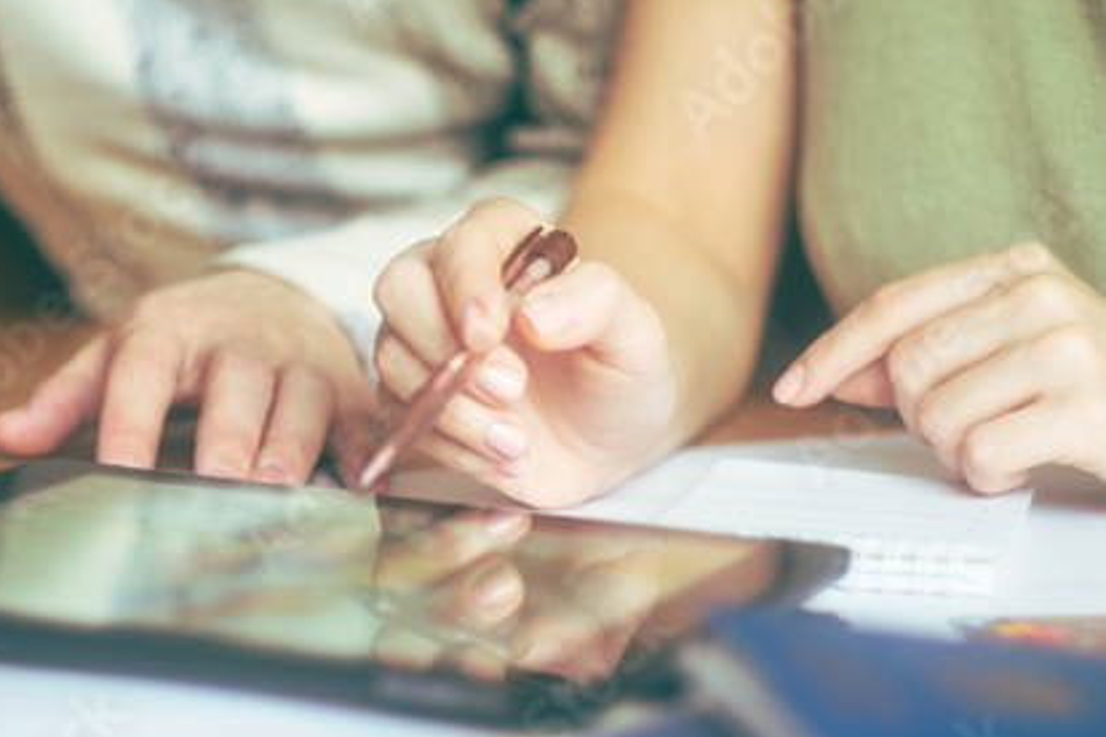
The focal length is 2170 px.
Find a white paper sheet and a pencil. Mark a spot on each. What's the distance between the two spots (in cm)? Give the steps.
White paper sheet: at (864, 522), depth ≈ 74.3 cm
Pencil: at (466, 361), depth ≈ 75.3 cm
Gap in the image plane ≈ 14.7 cm
Depth gap = 75.3 - 74.3 = 1.0 cm
Straight-line distance = sqrt(gap in the image plane^2 + depth gap^2) = sqrt(14.7^2 + 1.0^2) = 14.7 cm
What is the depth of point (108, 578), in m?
0.635
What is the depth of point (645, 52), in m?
1.029
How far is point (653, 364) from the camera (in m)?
0.792
